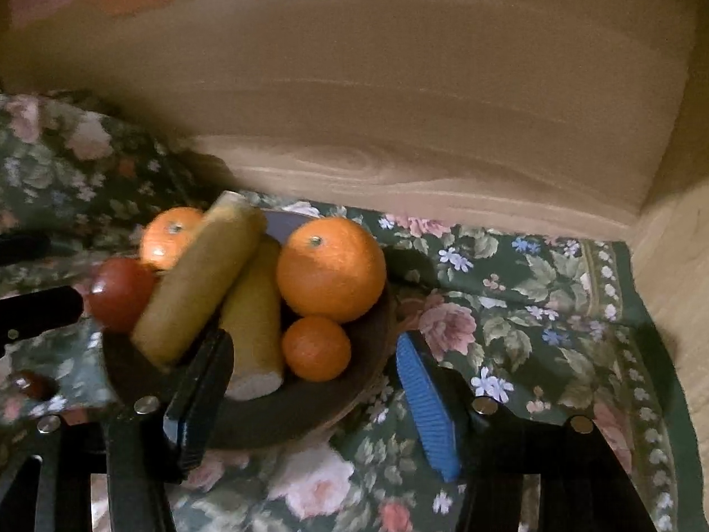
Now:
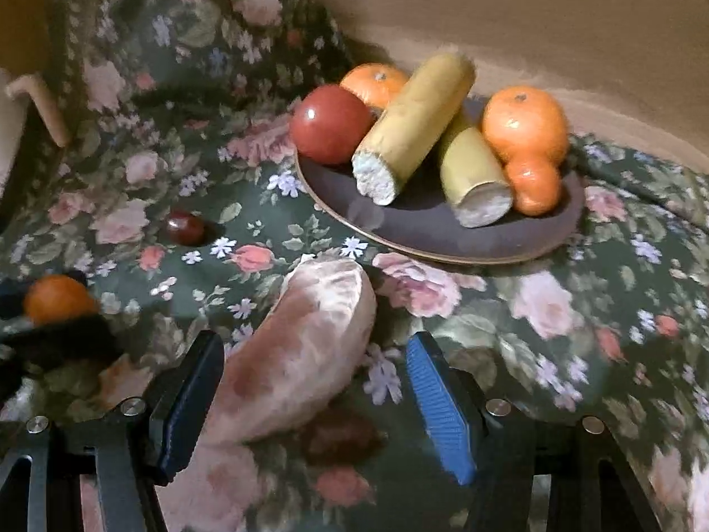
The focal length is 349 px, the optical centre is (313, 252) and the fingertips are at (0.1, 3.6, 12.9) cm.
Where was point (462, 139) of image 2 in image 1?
[248, 295]
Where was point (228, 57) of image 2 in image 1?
[67, 197]
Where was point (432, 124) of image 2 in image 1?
[204, 294]
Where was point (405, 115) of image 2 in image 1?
[173, 293]
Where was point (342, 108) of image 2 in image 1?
[126, 280]
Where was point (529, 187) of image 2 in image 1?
[303, 358]
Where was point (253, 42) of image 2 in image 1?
[85, 181]
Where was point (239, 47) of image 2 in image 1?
[74, 187]
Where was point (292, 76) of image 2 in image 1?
[127, 208]
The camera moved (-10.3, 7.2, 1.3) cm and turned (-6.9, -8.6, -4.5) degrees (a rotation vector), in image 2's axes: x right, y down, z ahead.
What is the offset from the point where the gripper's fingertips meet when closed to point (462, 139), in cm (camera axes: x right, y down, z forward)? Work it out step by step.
In image 1: (248, 295)
Lens distortion: too large to triangulate
Depth: about 18.5 cm
Right of the camera: about 8.8 cm
Down from the camera: about -6.7 cm
Offset = (right, down, depth) - fingertips = (8.8, -6.7, 18.5) - (0.1, 3.6, 12.9) = (8.7, -10.3, 5.6) cm
Between the fingers? no
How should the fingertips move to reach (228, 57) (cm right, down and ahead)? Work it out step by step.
In image 1: (67, 197)
Lens distortion: too large to triangulate
Depth: about 26.2 cm
Right of the camera: about -7.4 cm
Down from the camera: about -16.9 cm
Offset = (right, down, depth) - fingertips = (-7.4, -16.9, 26.2) - (0.1, 3.6, 12.9) = (-7.5, -20.5, 13.3) cm
Between the fingers? no
